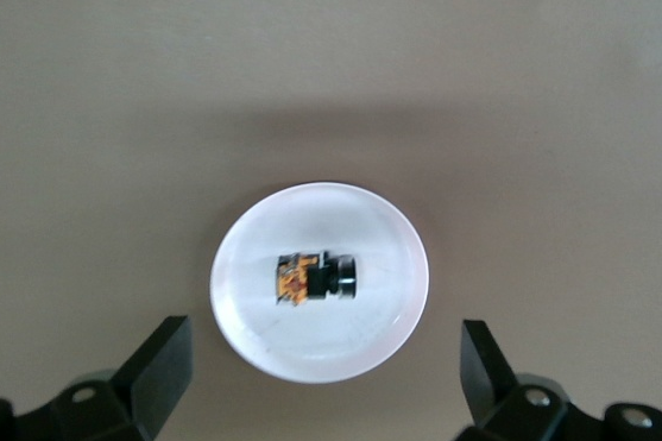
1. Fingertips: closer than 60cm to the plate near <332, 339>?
yep
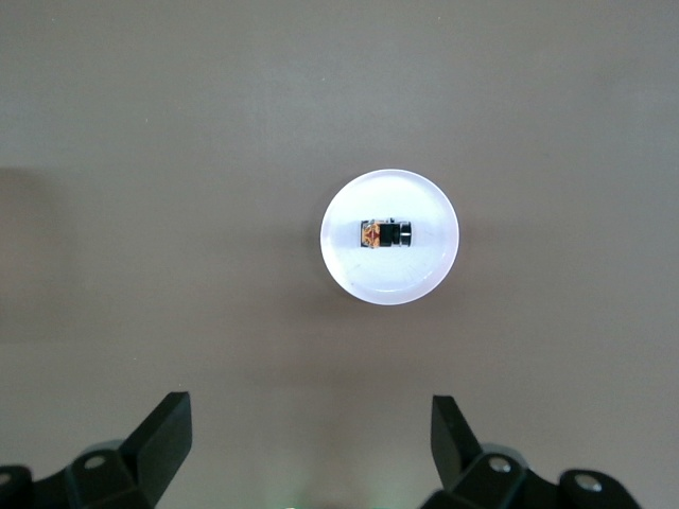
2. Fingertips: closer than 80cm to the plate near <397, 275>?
yep
